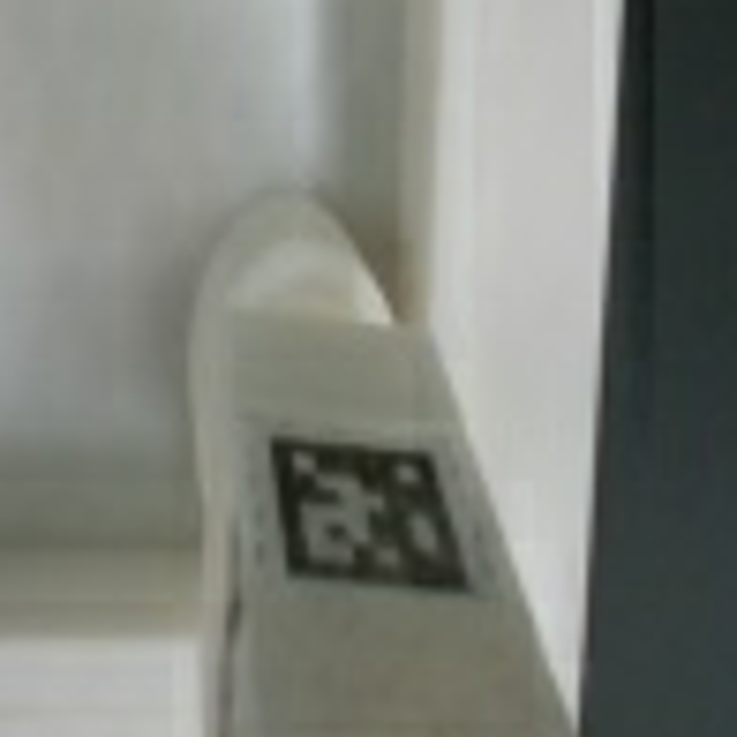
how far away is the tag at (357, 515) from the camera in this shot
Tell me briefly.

Somewhere near 5.2 inches.

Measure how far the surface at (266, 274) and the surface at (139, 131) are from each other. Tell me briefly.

That's roughly 1.3 inches.

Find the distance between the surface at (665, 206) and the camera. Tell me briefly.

Its depth is about 8.5 inches.

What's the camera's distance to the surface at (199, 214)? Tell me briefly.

Looks like 7.7 inches.

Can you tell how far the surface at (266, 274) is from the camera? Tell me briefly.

Looks like 6.8 inches.

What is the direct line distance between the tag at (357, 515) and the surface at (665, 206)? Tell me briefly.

Around 4.0 inches.

